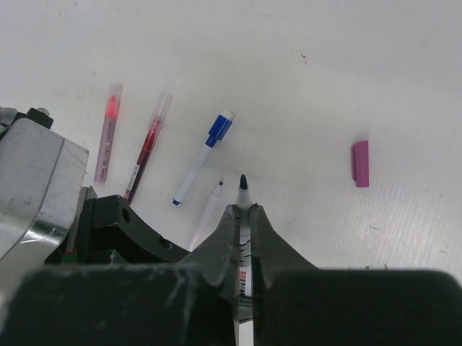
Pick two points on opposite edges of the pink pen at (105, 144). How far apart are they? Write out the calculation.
Physical span ≈ 11.7 cm
Edges: (99, 185), (116, 84)
Apparent span = sqrt((116 - 99)^2 + (185 - 84)^2) = 102 px
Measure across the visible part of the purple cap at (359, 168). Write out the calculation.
Physical span ≈ 4.0 cm
Edges: (359, 142), (359, 187)
Apparent span = 187 - 142 = 45 px
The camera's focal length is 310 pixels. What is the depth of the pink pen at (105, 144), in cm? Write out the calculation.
Distance from the camera = focal length * physical span / apparent span = 310 * 11.7 / 102 = 35.6 cm
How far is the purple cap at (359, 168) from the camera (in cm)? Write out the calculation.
Distance from the camera = focal length * physical span / apparent span = 310 * 4.0 / 45 = 27.6 cm
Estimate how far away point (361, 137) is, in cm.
28.6
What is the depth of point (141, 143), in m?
0.35
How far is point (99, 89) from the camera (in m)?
0.37
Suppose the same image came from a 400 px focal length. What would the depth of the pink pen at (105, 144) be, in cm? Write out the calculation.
Distance from the camera = focal length * physical span / apparent span = 400 * 11.7 / 102 = 45.9 cm
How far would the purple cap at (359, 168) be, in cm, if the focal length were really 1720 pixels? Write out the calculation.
Distance from the camera = focal length * physical span / apparent span = 1720 * 4.0 / 45 = 152.9 cm
